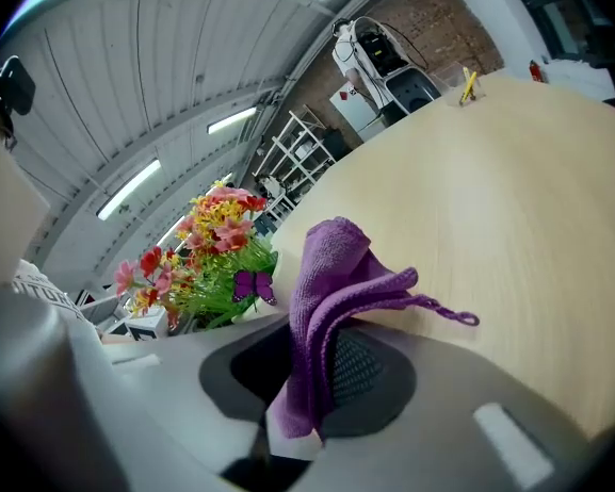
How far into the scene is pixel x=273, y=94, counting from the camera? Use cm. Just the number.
308.5
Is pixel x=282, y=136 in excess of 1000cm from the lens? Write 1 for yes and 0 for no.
0
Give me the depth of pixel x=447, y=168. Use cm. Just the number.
19.4
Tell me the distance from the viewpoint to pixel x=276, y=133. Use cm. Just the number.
452.8
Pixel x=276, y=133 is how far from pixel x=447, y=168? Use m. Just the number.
5.735
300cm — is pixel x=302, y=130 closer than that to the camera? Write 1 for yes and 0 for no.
0
